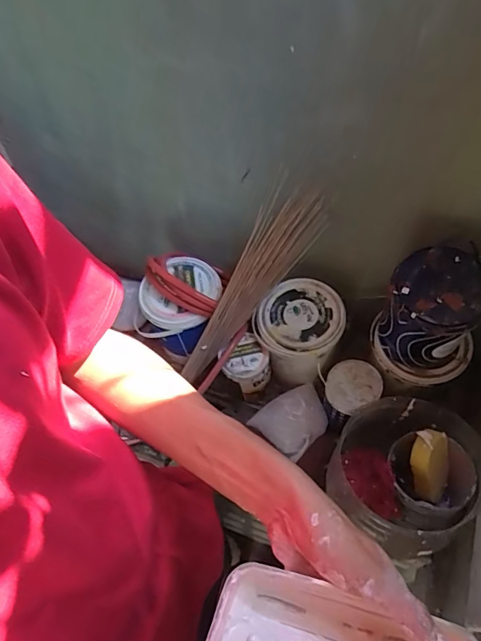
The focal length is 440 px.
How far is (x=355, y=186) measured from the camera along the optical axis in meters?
0.793

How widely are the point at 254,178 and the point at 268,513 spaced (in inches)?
27.07

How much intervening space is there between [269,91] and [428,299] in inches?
16.13

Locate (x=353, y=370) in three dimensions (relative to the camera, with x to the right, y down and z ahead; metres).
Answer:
(0.221, 0.099, 0.852)

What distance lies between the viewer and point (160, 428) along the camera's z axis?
0.364 meters

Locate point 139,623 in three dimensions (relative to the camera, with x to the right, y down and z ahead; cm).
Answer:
(-8.4, 25.0, 34.1)

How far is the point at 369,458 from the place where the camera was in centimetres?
77.2

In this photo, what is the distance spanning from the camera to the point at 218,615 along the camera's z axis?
10.15 inches

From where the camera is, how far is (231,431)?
340mm

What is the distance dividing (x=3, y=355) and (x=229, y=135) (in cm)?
69.9

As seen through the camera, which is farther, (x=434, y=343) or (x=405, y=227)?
(x=405, y=227)

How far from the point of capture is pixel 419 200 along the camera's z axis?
765 mm

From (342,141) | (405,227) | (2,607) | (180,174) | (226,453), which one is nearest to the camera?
(2,607)

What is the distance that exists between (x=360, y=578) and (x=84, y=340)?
266 millimetres

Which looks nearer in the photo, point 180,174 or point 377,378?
point 377,378

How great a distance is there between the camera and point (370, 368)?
33.25 inches

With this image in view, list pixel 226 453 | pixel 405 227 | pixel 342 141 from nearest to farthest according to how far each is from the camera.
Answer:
pixel 226 453 < pixel 342 141 < pixel 405 227

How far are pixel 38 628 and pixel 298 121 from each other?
73.5cm

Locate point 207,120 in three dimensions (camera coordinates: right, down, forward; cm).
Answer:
(-5.9, -35.1, 82.1)

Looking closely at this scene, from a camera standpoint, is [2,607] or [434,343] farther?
[434,343]

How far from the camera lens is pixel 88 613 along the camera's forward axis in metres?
0.300

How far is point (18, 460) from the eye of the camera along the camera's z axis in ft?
0.756

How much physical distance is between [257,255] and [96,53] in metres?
0.436
